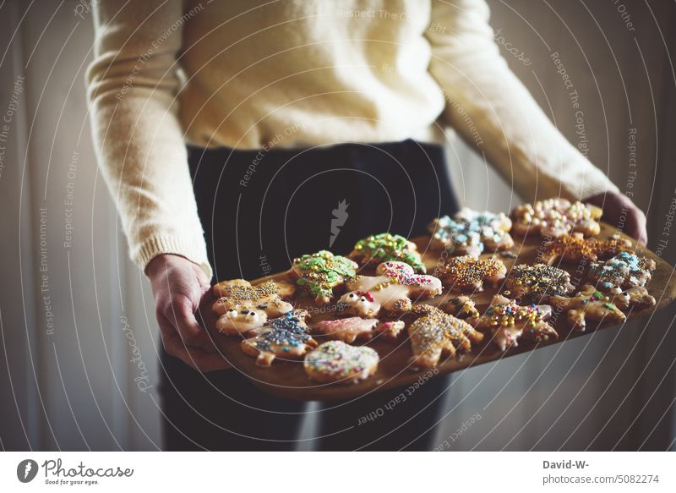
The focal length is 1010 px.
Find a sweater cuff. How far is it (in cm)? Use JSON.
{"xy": [173, 249], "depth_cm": 105.2}
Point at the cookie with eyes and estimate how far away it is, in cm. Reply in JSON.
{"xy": [387, 290], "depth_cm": 104.6}
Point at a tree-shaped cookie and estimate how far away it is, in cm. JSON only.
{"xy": [601, 305], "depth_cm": 101.9}
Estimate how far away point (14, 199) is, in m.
1.042
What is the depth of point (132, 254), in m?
1.064
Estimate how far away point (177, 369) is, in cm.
108.5
